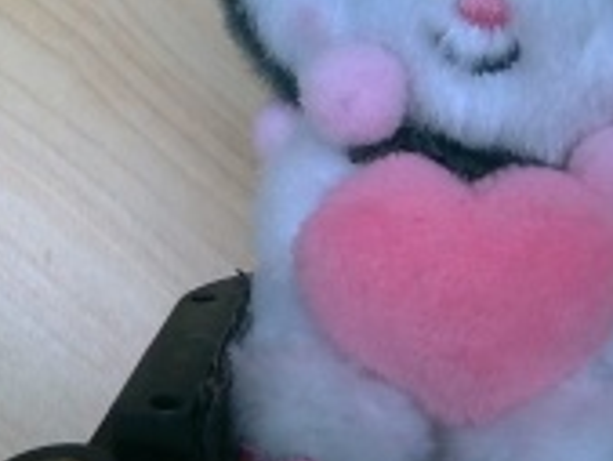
Which is the more distant of pixel (30, 172) and pixel (415, 332)? Pixel (30, 172) is more distant.
Under 4.5 centimeters from the camera, the small plush toy at (473, 219)? Nope.
Give me the range from the camera to pixel (350, 114). Report lengths in centimeters. Estimated at 7 centimeters.
How far is pixel (589, 372) to the small plush toy at (473, 219) (centimeters)? Estimated: 2 centimeters.
Find the depth of pixel (487, 85). Report lengths in centimeters. About 6 centimeters from the camera.
So how much further back is pixel (92, 241) than pixel (589, 372), then (centimeters)? It's 12 centimeters farther away.
depth of pixel (45, 215)
Report lengths in centimeters. Maybe 19 centimeters.
